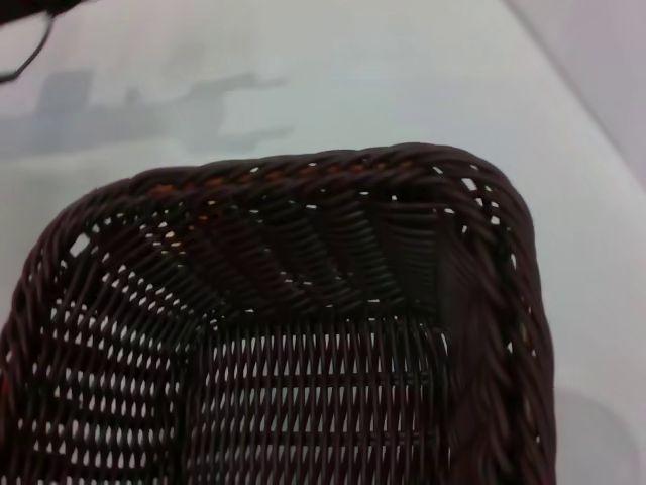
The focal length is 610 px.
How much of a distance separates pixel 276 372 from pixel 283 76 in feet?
0.873

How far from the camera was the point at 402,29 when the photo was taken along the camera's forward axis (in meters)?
0.530

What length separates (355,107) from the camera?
49.5 centimetres

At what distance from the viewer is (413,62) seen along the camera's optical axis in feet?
1.680

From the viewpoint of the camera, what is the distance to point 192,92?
1.718 feet

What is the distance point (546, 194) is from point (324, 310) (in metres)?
0.184

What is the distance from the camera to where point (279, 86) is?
0.515m

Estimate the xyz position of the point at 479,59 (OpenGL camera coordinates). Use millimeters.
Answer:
(124, 152, -507)

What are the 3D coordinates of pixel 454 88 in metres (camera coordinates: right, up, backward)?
(0.101, 0.126, -0.496)

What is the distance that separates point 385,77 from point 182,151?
0.177 m

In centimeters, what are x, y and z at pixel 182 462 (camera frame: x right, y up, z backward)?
(-8.6, -12.8, -36.0)

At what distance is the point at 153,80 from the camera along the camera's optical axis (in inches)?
21.11

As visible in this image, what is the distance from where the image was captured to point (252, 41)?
542mm

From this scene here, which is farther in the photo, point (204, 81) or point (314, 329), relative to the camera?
point (204, 81)

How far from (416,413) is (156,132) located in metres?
0.311

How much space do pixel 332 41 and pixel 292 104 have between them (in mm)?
72

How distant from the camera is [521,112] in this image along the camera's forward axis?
0.479 meters

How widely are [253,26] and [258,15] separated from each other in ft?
0.041

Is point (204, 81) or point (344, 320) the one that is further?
point (204, 81)

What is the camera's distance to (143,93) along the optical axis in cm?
53.0
